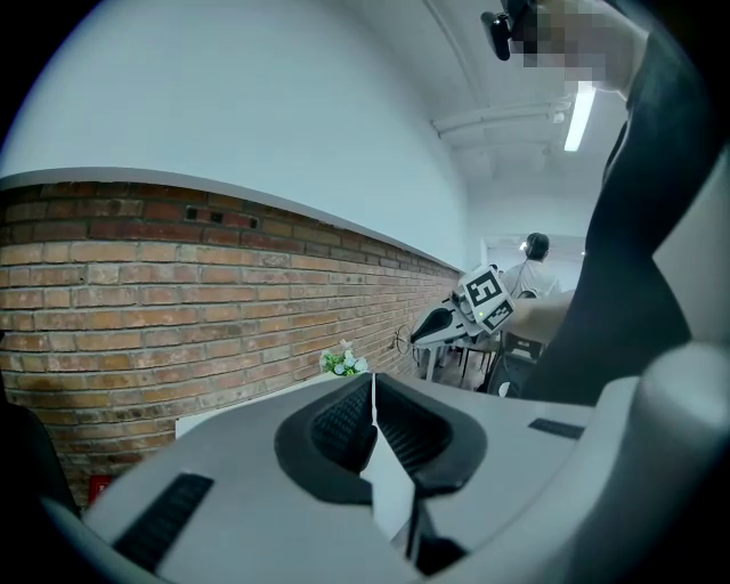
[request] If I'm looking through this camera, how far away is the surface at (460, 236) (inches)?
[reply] 83.4 inches.
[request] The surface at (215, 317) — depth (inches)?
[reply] 16.7 inches.
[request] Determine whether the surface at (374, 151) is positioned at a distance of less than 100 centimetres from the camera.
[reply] Yes.
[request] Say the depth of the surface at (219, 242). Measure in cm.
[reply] 41.9 centimetres.
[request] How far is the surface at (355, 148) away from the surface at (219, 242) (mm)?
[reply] 627 millimetres.
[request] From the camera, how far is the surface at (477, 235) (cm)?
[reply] 257.8 centimetres.
